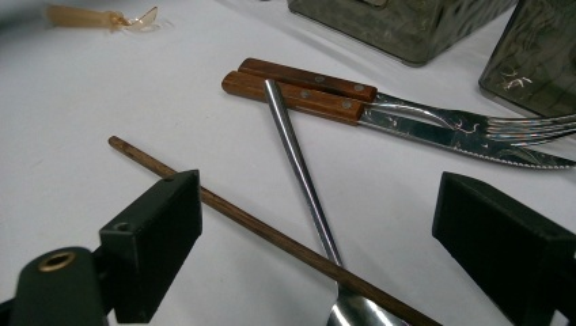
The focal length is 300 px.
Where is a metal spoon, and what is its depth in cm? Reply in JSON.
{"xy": [299, 163], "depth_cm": 16.0}
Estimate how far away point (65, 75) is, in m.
0.249
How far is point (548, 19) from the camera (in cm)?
14.1
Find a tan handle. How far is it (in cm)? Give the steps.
Position in the image: (102, 18)
Edges: (46, 15), (123, 19)
Span in pixels = √((123 − 46)² + (19 − 15)²) = 77 px
Physical span ≈ 8.0 cm
Depth = focal length × physical span / span in pixels = 300 × 8.0 / 77 = 31.2 cm
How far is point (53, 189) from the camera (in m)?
0.169
